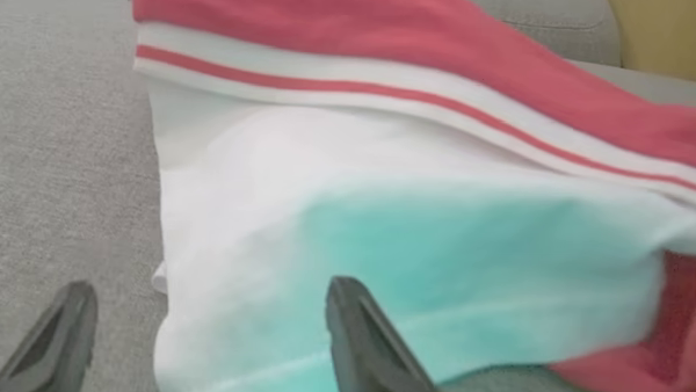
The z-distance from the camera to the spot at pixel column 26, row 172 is 18.8 centimeters.
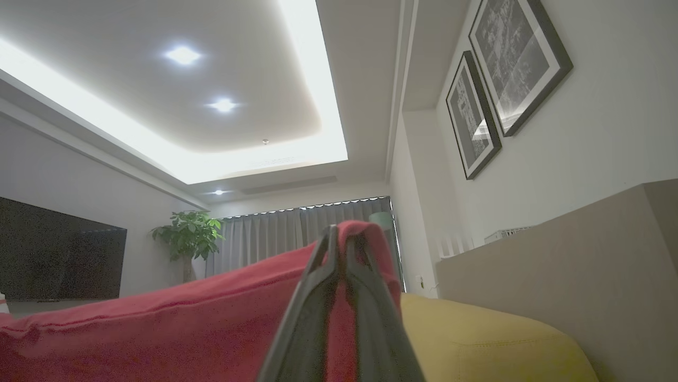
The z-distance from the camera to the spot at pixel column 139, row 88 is 216.4 centimeters.
